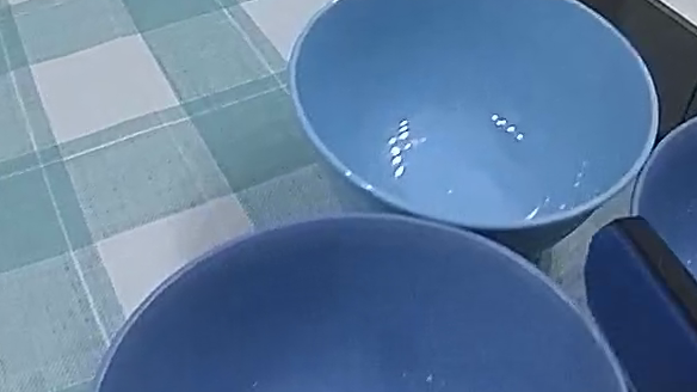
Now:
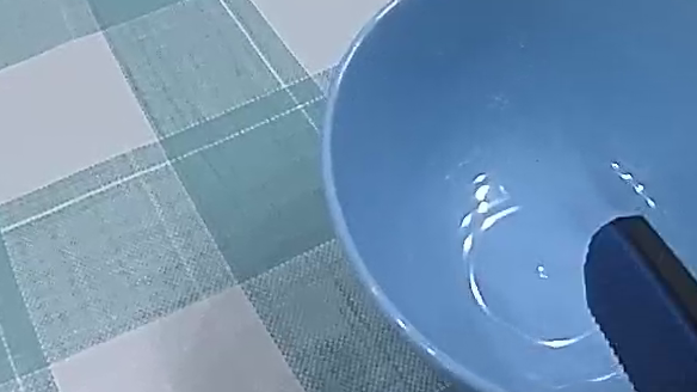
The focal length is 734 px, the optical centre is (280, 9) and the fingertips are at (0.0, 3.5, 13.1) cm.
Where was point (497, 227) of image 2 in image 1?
[412, 151]
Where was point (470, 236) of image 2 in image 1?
[398, 157]
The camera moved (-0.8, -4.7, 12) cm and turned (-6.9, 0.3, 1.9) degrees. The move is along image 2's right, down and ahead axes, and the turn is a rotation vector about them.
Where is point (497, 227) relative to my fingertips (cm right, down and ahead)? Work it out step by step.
In image 1: (412, 151)
Lens distortion: significant, but it mostly cancels in the depth
With the camera's turn undone = (412, 151) rotated by (6.9, -0.3, -1.9) degrees = (409, 57)
Disparity in y = 57 - 227 = -170 px
Pixels from centre = 57 - 9 = 48 px
Depth = (focal length * move down - pixels from centre * move ahead) / disparity = (734 * (-4.7) - 48 * 12) / (-170) = (-3449.8 - 576) / (-170) = -4025.8 / (-170) = 23.7 cm
Right of the camera ~ 7.5 cm
Down from the camera ~ 7.5 cm
From the fingertips = (right, down, depth) - fingertips = (7.5, 7.5, 23.7) - (0.0, 3.5, 13.1) = (7.5, 4.0, 10.6) cm
Between the fingers? no
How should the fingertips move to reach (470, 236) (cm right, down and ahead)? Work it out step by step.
In image 1: (398, 157)
Lens distortion: significant, but it mostly cancels in the depth
With the camera's turn undone = (398, 157) rotated by (6.9, -0.3, -1.9) degrees = (395, 63)
Disparity in y = 63 - 236 = -173 px
Pixels from centre = 63 - 9 = 54 px
Depth = (focal length * move down - pixels from centre * move ahead) / disparity = (734 * (-4.7) - 54 * 12) / (-173) = (-3449.8 - 648) / (-173) = -4097.8 / (-173) = 23.7 cm
Right of the camera ~ 6.5 cm
Down from the camera ~ 7.7 cm
From the fingertips = (right, down, depth) - fingertips = (6.5, 7.7, 23.7) - (0.0, 3.5, 13.1) = (6.5, 4.2, 10.6) cm
Between the fingers? no
